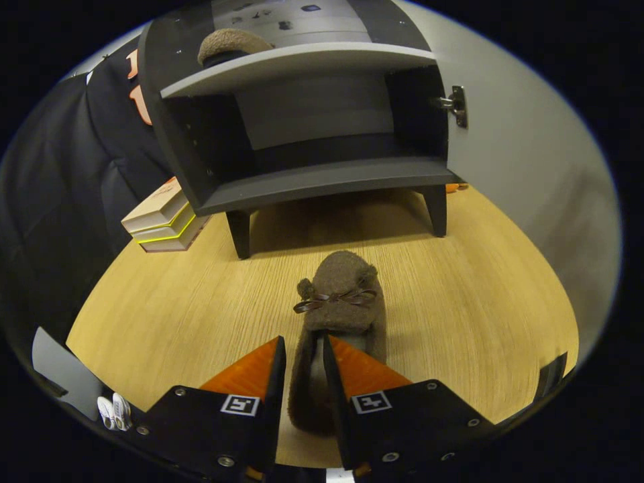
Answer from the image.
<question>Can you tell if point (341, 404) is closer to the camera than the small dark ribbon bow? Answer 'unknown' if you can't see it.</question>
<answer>yes</answer>
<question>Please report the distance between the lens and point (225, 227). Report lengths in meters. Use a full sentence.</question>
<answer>Relative to the camera, point (225, 227) sits at a depth of 0.409 m.</answer>
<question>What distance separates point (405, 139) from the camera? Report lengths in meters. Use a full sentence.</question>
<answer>Point (405, 139) appears at a camera distance of 0.348 m.</answer>
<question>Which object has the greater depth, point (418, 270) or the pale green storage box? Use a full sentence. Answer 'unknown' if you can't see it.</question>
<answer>unknown</answer>
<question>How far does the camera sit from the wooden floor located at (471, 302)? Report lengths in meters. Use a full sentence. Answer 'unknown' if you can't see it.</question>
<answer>In this image, the depth of the wooden floor located at (471, 302) is roughly 0.204 m.</answer>
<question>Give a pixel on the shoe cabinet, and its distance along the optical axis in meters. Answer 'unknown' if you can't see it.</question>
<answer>(304, 181), 0.249 m</answer>
